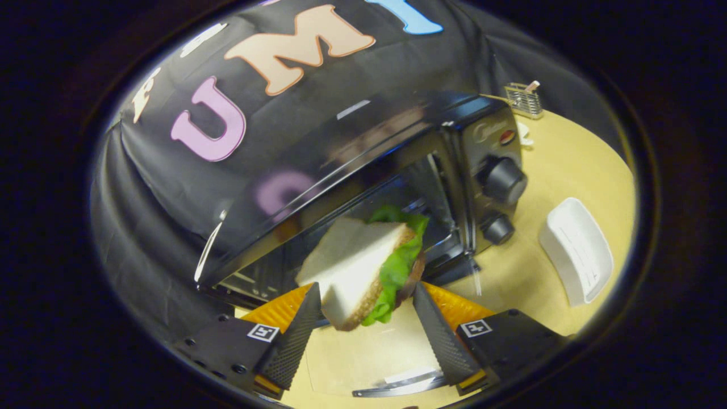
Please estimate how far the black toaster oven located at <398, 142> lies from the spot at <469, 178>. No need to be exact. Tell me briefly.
53 millimeters or so.
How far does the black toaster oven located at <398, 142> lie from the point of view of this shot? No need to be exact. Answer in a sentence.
The camera is 84 millimeters from the black toaster oven located at <398, 142>.
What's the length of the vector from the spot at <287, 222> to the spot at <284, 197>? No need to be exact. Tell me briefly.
27 millimeters or so.
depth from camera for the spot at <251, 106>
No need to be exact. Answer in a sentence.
That's 365 millimeters.
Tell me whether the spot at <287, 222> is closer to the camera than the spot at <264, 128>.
yes
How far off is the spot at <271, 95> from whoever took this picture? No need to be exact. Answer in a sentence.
I'd say 358 millimeters.
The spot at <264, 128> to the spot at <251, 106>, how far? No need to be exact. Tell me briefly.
About 94 millimeters, straight-line.
